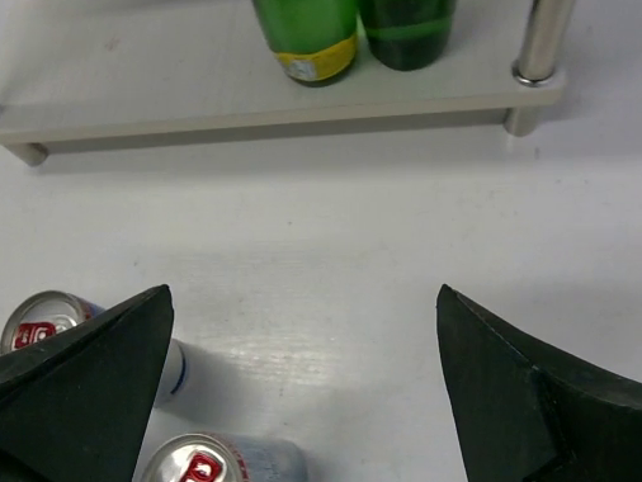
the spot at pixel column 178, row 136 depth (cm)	47.0
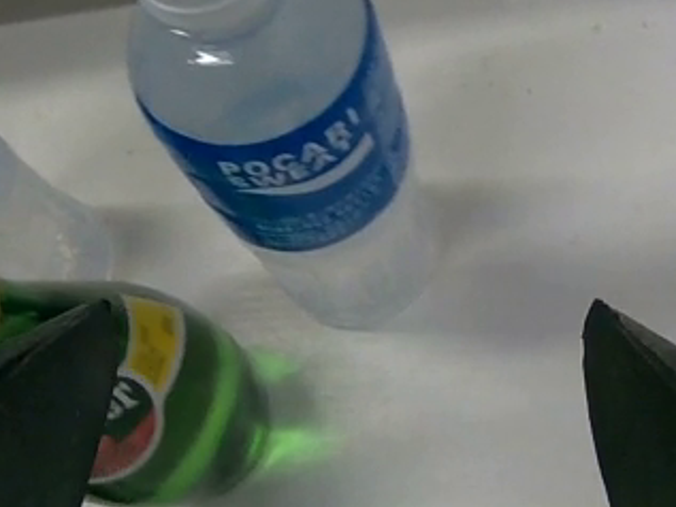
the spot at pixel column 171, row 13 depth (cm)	16.2
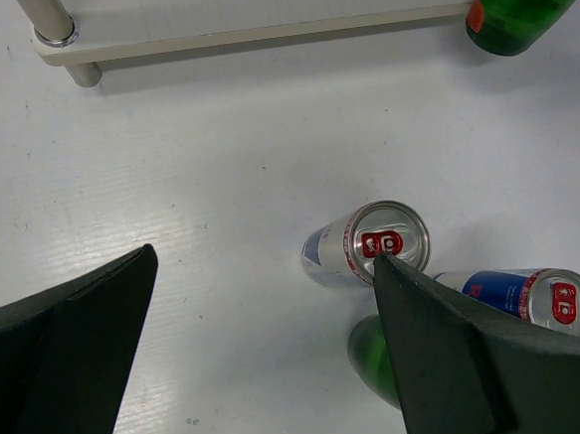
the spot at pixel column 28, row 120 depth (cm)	32.7
